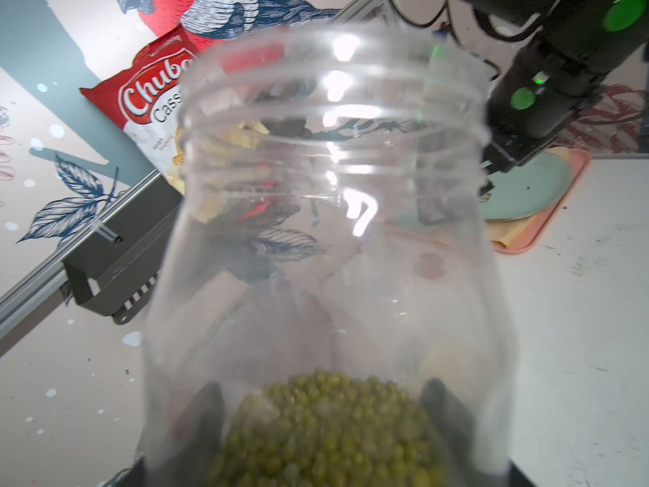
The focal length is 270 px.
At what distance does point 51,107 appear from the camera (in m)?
0.385

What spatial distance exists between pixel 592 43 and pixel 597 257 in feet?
1.265

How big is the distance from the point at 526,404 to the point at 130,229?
2.009ft

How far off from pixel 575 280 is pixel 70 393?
33.43 inches

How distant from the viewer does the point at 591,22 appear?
170 mm

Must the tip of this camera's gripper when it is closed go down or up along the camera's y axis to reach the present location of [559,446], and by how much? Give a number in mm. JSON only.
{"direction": "down", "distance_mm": 169}

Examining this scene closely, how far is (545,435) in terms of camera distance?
0.338m

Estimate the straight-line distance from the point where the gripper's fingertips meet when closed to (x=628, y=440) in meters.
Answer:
0.415

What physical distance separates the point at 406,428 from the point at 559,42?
24.3cm

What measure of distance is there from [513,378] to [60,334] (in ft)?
2.303

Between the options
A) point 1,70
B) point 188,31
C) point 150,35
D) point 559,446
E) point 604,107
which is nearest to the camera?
point 559,446

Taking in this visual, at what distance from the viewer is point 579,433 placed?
0.326 metres

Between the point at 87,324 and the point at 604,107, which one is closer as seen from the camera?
the point at 87,324

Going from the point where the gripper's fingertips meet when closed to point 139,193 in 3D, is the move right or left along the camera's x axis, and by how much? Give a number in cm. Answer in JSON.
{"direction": "left", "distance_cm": 28.8}

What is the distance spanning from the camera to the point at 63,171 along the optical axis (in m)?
0.406

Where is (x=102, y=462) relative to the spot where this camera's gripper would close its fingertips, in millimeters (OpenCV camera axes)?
(-424, 347, 420)

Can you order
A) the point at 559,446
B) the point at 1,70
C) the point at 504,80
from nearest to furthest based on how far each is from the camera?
the point at 504,80
the point at 559,446
the point at 1,70

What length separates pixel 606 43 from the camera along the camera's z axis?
0.171 metres

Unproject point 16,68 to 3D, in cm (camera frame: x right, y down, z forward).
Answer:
(-43.0, -22.8, 35.8)

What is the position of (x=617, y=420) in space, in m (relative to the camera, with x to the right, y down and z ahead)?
(0.324, 0.184, 0.319)

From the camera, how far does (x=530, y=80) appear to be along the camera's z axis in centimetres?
20.5

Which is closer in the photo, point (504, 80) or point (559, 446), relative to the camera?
point (504, 80)

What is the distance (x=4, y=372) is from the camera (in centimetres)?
40.8

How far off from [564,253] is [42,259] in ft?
2.740

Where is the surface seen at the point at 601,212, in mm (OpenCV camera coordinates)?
(462, -48, 474)

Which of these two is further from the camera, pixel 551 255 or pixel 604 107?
pixel 604 107

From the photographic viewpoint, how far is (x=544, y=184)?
0.545 metres
